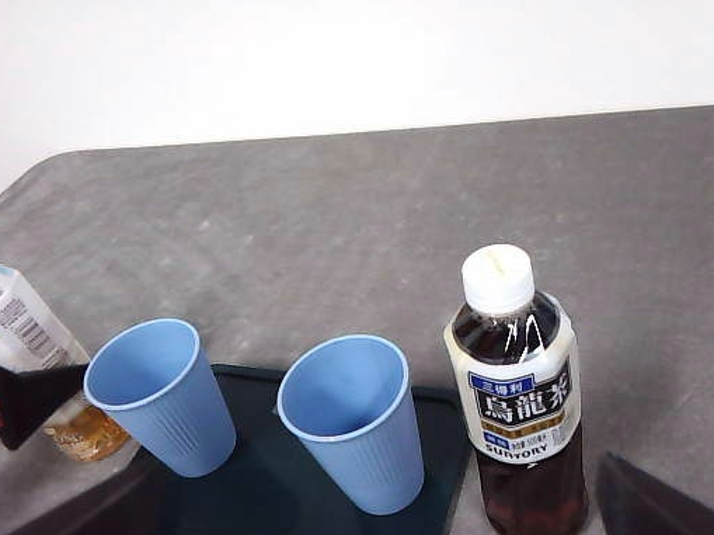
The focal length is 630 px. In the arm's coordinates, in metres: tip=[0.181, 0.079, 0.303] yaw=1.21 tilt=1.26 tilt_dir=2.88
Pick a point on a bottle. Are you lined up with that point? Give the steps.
Bottle: pixel (509, 339)
Going straight down, the gripper lands: below the picture
Error right in the picture ~ 0.030 m
Error up in the picture ~ 0.138 m
Picture right, in the arm's axes = (cos(yaw), sin(yaw)) = (cos(1.21), sin(1.21)) = (0.353, 0.936)
Picture up, in the arm's axes = (-sin(yaw), cos(yaw)) = (-0.936, 0.353)
Move = error right * picture right + error up * picture up = 0.030 * (0.353, 0.936) + 0.138 * (-0.936, 0.353) = (-0.119, 0.077) m
New position = tip + move = (0.181, 0.079) + (-0.119, 0.077) = (0.062, 0.156) m
Distance to move = sqrt((-0.119)**2 + 0.077**2) = 0.142 m
Lined up (within 0.02 m)? 0.142 >= 0.02, so no
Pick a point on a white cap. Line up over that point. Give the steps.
White cap: pixel (497, 273)
Going straight down, the gripper lands: below the picture
Error right in the picture ~ 0.032 m
Error up in the picture ~ 0.151 m
Picture right, in the arm's axes = (cos(yaw), sin(yaw)) = (cos(1.21), sin(1.21)) = (0.353, 0.936)
Picture up, in the arm's axes = (-sin(yaw), cos(yaw)) = (-0.936, 0.353)
Move = error right * picture right + error up * picture up = 0.032 * (0.353, 0.936) + 0.151 * (-0.936, 0.353) = (-0.130, 0.083) m
New position = tip + move = (0.181, 0.079) + (-0.130, 0.083) = (0.051, 0.162) m
Distance to move = sqrt((-0.130)**2 + 0.083**2) = 0.154 m
Already lined up (within 0.02 m)? 0.154 >= 0.02, so no
